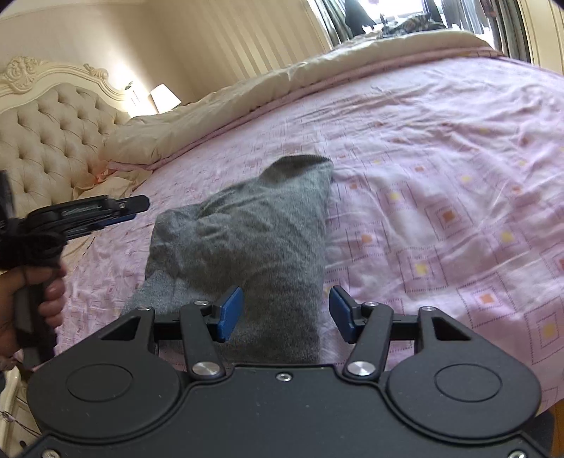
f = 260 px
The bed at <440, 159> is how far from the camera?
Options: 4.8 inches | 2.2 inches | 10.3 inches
10.3 inches
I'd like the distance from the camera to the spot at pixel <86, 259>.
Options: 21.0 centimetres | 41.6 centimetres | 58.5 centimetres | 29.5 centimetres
58.5 centimetres
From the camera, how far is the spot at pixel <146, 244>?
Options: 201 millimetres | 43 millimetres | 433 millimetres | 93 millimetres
433 millimetres
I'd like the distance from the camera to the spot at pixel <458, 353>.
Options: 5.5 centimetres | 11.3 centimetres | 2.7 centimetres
5.5 centimetres
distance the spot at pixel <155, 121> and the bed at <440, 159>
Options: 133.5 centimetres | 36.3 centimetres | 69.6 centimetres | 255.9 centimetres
133.5 centimetres
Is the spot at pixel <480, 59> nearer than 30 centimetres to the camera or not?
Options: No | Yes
No
